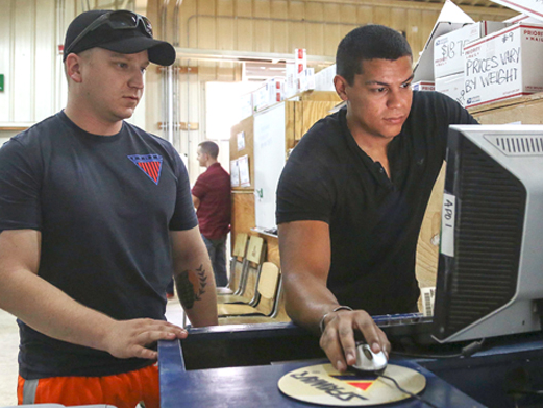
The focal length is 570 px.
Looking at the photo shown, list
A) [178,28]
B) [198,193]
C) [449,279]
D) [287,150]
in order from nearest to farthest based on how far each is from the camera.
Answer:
[449,279], [287,150], [198,193], [178,28]

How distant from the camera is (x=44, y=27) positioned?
7.09 metres

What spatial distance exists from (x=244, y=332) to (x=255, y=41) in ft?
23.8

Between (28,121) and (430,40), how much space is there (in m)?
5.83

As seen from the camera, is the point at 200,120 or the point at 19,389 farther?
the point at 200,120

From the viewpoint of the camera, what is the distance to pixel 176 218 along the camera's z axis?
1.66m

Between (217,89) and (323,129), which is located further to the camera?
(217,89)

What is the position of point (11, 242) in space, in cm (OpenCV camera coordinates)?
(-57, 9, 129)

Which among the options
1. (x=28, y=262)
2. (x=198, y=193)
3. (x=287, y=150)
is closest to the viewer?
(x=28, y=262)

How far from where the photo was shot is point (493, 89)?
198 cm

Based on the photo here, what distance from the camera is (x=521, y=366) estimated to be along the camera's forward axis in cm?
92

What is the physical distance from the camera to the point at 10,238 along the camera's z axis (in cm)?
129

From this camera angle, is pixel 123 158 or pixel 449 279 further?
pixel 123 158

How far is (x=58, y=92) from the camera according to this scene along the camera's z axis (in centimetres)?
712

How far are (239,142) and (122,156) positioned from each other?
359 cm

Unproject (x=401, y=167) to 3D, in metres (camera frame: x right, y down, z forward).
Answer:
(0.33, -0.09, 1.41)

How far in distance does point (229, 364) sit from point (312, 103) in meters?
2.98

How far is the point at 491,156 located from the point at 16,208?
1035mm

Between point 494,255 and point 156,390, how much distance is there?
40.3 inches

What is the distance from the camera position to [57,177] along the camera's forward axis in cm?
137

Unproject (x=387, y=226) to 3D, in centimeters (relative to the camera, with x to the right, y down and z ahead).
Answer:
(29, 6, 139)

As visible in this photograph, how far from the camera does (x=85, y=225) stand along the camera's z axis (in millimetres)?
1378

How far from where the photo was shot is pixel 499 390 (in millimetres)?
912
